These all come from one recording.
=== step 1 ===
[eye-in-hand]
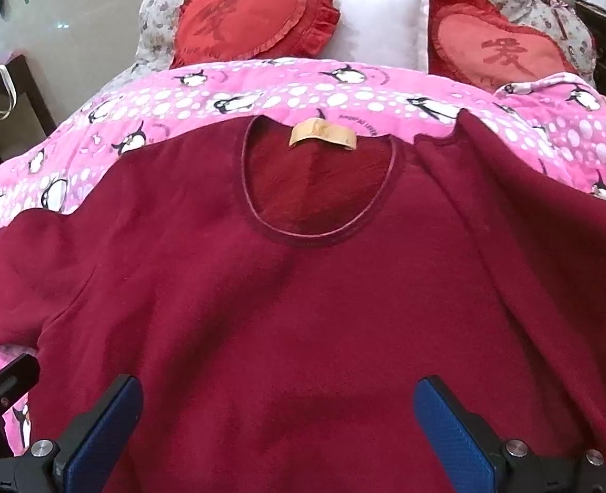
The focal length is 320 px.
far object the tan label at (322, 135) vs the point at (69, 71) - the point at (69, 71)
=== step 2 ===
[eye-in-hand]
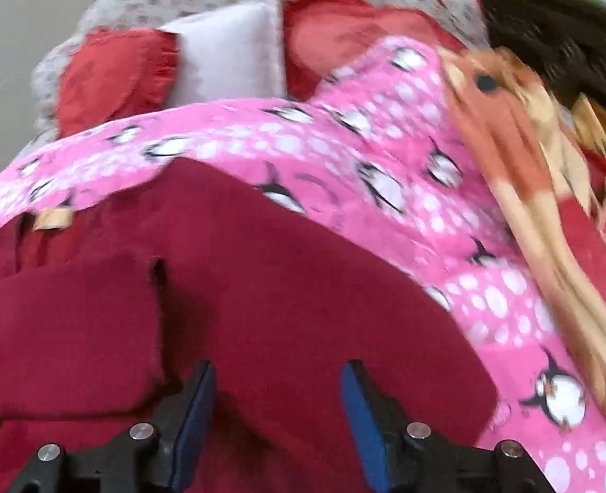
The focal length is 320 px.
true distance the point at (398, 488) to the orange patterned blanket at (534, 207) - 22.1 cm
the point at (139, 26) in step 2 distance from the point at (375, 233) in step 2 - 84.5 cm
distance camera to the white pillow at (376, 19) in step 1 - 55.1 cm
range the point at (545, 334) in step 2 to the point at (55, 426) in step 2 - 31.8 cm
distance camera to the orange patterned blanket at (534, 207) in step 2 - 19.6 cm
